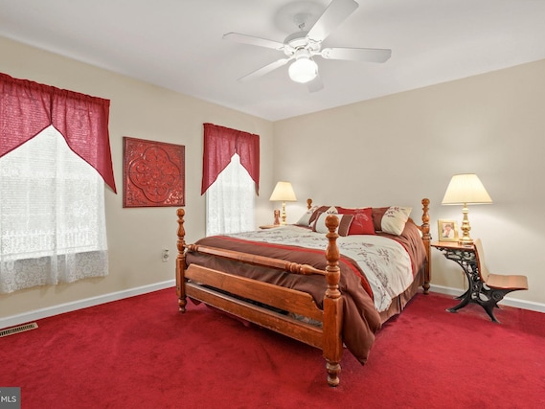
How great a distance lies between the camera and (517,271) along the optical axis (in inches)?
124

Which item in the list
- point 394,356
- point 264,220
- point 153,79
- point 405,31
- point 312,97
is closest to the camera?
point 394,356

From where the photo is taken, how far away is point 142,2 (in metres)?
2.03

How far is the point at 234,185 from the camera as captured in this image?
4.48 meters

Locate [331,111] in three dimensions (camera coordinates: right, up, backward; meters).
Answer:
(0.88, 1.39, -4.47)

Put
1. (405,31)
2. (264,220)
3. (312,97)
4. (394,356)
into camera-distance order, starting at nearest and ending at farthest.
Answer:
(394,356) < (405,31) < (312,97) < (264,220)

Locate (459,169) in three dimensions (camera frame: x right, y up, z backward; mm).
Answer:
(2113, 404, -3446)

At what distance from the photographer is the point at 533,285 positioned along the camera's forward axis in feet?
10.1

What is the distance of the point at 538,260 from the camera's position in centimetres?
304

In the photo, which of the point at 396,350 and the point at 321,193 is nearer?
the point at 396,350

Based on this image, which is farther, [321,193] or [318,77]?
[321,193]

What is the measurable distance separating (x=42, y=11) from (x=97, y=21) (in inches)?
14.3

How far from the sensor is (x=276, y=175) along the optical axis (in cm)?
519

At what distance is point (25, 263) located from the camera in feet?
8.35

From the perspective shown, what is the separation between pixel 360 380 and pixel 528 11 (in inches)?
112

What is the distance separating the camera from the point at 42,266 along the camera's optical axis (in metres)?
2.65

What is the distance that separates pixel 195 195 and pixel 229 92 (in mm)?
1431

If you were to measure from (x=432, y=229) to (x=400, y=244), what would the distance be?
3.25 feet

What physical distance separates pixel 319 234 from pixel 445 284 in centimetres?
163

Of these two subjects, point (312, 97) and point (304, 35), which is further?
point (312, 97)

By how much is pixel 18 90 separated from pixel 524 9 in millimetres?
4068

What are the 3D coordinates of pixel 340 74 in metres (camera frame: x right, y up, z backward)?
(0.74, 1.43, -3.27)

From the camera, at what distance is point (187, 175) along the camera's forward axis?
12.7 ft
